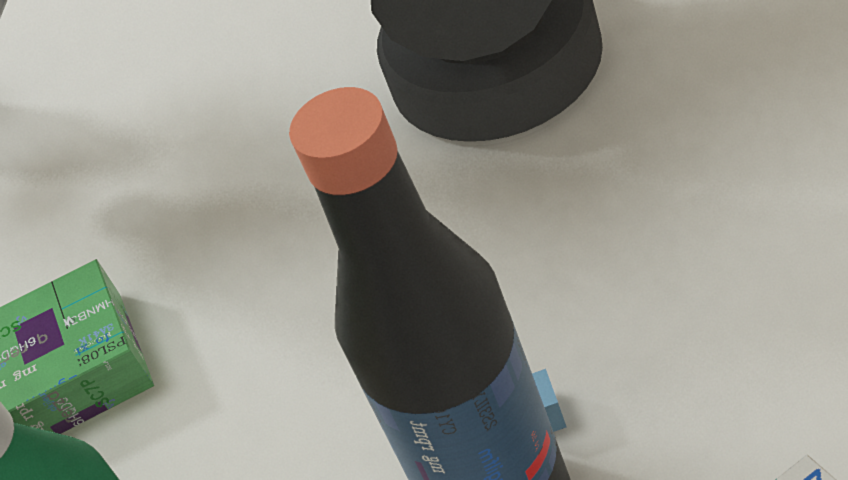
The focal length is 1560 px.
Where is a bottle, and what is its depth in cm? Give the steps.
Position in the image: (420, 310)
Edge pixels: (335, 327), (491, 269)
Span in pixels = sqrt((491 - 335)^2 + (327 - 269)^2) = 166 px
True span: about 5.8 cm
Distance = focal length * true span / span in pixels = 1560 * 5.8 / 166 = 54.5 cm
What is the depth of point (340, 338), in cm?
54.2
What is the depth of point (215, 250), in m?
0.791
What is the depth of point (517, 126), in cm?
77.8
